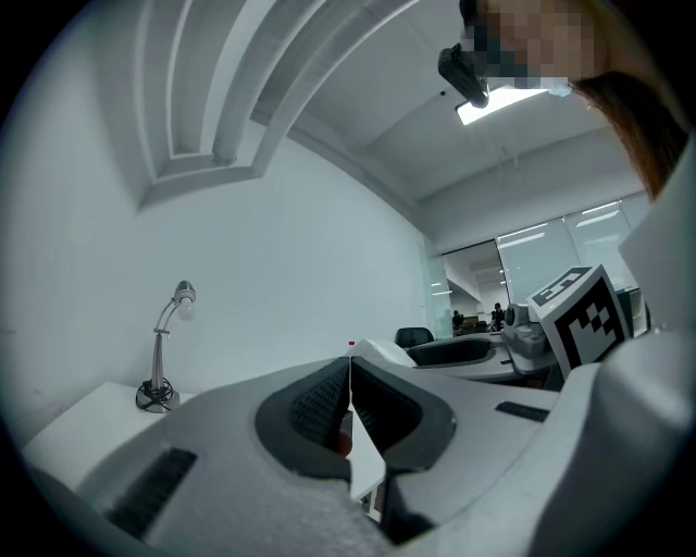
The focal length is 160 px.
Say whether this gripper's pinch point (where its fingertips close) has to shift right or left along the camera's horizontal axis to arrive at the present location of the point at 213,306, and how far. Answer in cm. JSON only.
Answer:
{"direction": "left", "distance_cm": 57.2}

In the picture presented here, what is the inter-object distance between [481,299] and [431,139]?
4.317 m

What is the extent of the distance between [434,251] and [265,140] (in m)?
2.420

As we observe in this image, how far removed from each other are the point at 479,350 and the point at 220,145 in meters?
1.153

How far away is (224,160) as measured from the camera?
0.647 m

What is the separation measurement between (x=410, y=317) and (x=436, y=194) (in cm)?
241.5

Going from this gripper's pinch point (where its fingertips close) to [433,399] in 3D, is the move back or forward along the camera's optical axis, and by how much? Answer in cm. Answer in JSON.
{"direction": "back", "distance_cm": 5.8}

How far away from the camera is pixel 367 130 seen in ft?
5.318

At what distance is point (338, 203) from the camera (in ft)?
3.912

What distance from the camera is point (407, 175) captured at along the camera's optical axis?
7.675 feet

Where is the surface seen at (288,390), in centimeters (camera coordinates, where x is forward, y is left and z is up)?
(6.2, 2.7, -5.0)

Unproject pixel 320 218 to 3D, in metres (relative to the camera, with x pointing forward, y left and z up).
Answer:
(1.045, 0.190, 0.395)

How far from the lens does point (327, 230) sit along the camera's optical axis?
106.7cm

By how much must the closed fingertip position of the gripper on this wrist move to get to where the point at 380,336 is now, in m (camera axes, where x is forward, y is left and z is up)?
(1.077, -0.227, -0.395)

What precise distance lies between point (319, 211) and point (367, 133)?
1553 mm

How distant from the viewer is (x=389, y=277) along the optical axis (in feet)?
4.670

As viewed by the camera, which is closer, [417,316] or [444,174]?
[417,316]

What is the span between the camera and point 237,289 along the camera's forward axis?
0.646m

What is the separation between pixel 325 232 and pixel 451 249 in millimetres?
2218

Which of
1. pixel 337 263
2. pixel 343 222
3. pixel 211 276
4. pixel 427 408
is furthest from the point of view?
pixel 343 222

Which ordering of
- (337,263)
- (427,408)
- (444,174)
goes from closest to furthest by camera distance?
(427,408) < (337,263) < (444,174)

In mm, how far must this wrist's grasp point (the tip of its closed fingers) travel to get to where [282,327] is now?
742

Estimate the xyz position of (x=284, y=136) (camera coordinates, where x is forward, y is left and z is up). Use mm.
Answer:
(615, 310, 678)

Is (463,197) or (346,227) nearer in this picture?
(346,227)

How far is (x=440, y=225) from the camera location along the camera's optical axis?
2.508m

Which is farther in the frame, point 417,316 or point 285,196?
point 417,316

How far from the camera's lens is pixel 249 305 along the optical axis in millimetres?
669
